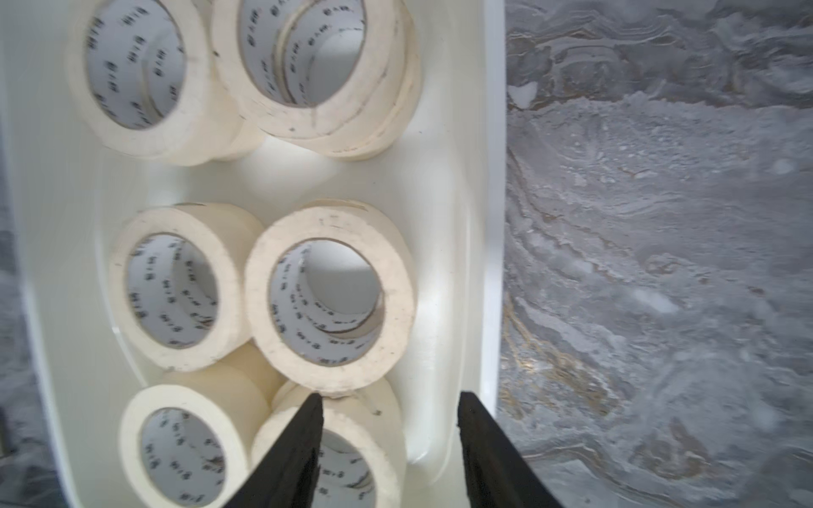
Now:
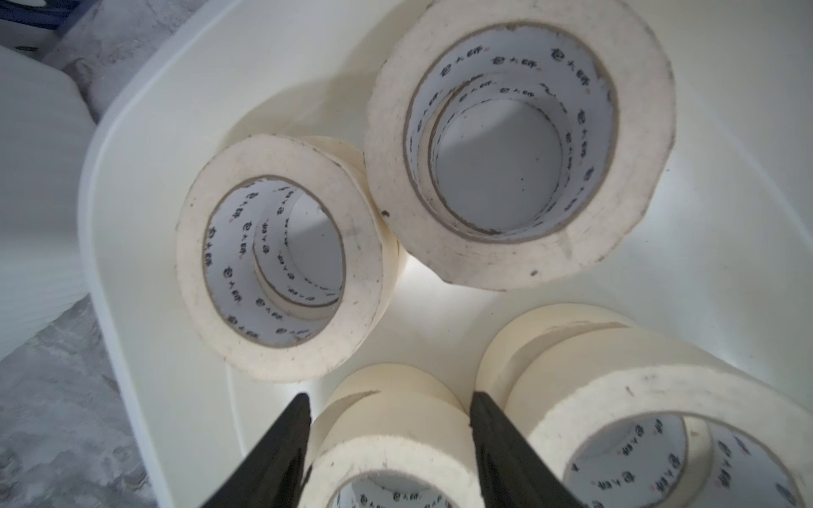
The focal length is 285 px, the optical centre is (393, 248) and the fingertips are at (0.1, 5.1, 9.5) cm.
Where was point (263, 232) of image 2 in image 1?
[158, 56]
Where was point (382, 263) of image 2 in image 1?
[205, 89]
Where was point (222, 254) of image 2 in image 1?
[109, 50]
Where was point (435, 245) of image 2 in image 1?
[241, 89]
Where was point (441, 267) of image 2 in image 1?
[241, 105]
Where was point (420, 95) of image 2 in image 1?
out of view
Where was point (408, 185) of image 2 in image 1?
[235, 39]
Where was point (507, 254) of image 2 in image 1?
[280, 111]
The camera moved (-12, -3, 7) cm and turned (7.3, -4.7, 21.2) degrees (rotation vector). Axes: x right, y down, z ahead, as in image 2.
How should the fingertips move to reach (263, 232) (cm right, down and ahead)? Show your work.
Same point in image 1: (158, 56)
Lens distortion: small
With the camera's turn undone = (158, 56) rotated by (-7.3, 4.7, -21.2) degrees = (165, 194)
Shift in x = 165 - 263 = -98 px
Pixels from centre = 165 - 393 = -228 px
Depth = (focal length · move right - pixels from centre · move ahead) / shift = (285 · (-12) - (-228) · 7) / (-98) = (-3420 - (-1596)) / (-98) = -1824 / (-98) = 18.6 cm
Right of the camera = (x - centre x) · depth / focal length = (263 - 393) · 18.6 / 285 = -8.5 cm
Down from the camera = (y - centre y) · depth / focal length = (232 - 248) · 18.6 / 285 = -1.0 cm
Offset = (right, down, depth) - fingertips = (-8.5, -1.0, 18.6) - (0.1, 5.1, 9.5) = (-8.6, -6.1, 9.1) cm
Between the fingers? no
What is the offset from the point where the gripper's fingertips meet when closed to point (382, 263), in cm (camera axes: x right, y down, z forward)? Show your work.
Same point in image 1: (205, 89)
Lens distortion: small
With the camera's turn undone = (205, 89) rotated by (-7.3, 4.7, -21.2) degrees = (210, 205)
Shift in x = 210 - 382 = -172 px
Pixels from centre = 210 - 393 = -183 px
Depth = (focal length · move right - pixels from centre · move ahead) / shift = (285 · (-12) - (-183) · 7) / (-172) = (-3420 - (-1281)) / (-172) = -2139 / (-172) = 12.4 cm
Right of the camera = (x - centre x) · depth / focal length = (382 - 393) · 12.4 / 285 = -0.5 cm
Down from the camera = (y - centre y) · depth / focal length = (263 - 248) · 12.4 / 285 = 0.7 cm
Offset = (right, down, depth) - fingertips = (-0.5, 0.7, 12.4) - (0.1, 5.1, 9.5) = (-0.6, -4.4, 2.9) cm
Between the fingers? no
